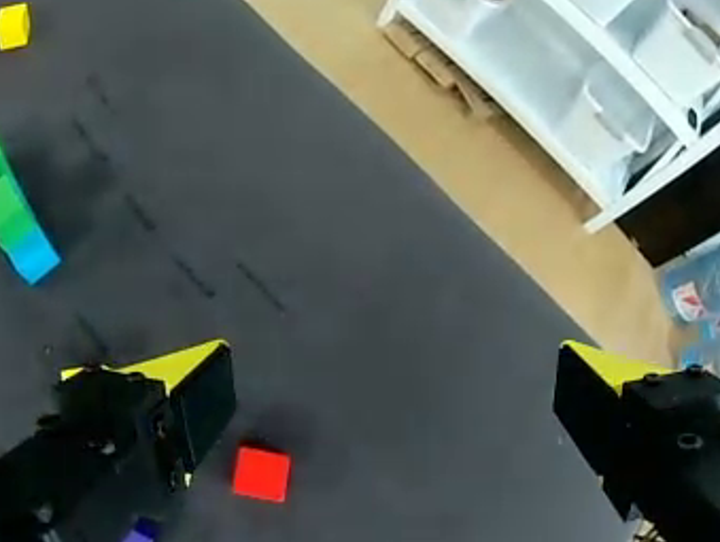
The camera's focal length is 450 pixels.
Need depth of the red cube seen at (x=264, y=472) from the camera.
0.245 m
Answer this for the image: the spot at pixel (x=704, y=249) closer to the camera than the spot at pixel (x=510, y=434)? (Y/N)
N
Camera-to-spot at pixel (x=627, y=202) range?
1.286 m
Let me know the depth of the spot at pixel (x=474, y=30).
1.342 m
dist the spot at pixel (x=704, y=249) to the red cube seen at (x=264, y=472)?
1.726 m
